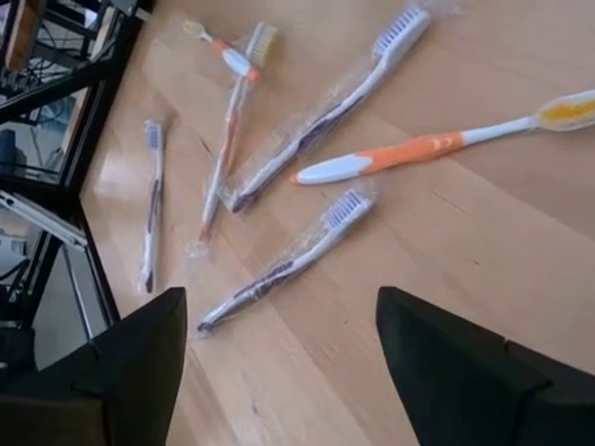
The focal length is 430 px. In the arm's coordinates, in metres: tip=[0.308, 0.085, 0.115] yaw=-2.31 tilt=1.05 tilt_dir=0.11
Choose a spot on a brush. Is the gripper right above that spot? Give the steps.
Brush: pixel (346, 211)
Where the gripper would land: (502, 321)
Error right in the picture: about -0.072 m
Error up in the picture: about 0.064 m
Picture right, in the arm's axes = (cos(yaw), sin(yaw)) = (cos(-2.31), sin(-2.31)) = (-0.674, -0.739)
Picture up, in the arm's axes = (-sin(yaw), cos(yaw)) = (0.739, -0.674)
Move = error right * picture right + error up * picture up = -0.072 * (-0.674, -0.739) + 0.064 * (0.739, -0.674) = (0.096, 0.010) m
Goal = tip + move = (0.308, 0.085) + (0.096, 0.010) = (0.404, 0.095) m
Length of the move = sqrt(0.096^2 + 0.010^2) = 0.097 m
Lined up (within 0.02 m)? 0.097 >= 0.02, so no
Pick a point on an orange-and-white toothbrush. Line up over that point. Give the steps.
Orange-and-white toothbrush: pixel (578, 111)
Where the gripper would land: (502, 321)
Error right in the picture: about 0.042 m
Error up in the picture: about 0.077 m
Picture right, in the arm's axes = (cos(yaw), sin(yaw)) = (cos(-2.31), sin(-2.31)) = (-0.674, -0.739)
Picture up, in the arm's axes = (-sin(yaw), cos(yaw)) = (0.739, -0.674)
Move = error right * picture right + error up * picture up = 0.042 * (-0.674, -0.739) + 0.077 * (0.739, -0.674) = (0.029, -0.083) m
Goal = tip + move = (0.308, 0.085) + (0.029, -0.083) = (0.337, 0.002) m
Length of the move = sqrt(0.029^2 + (-0.083)^2) = 0.088 m
Lined up before moving (within 0.02 m)? 0.088 >= 0.02, so no
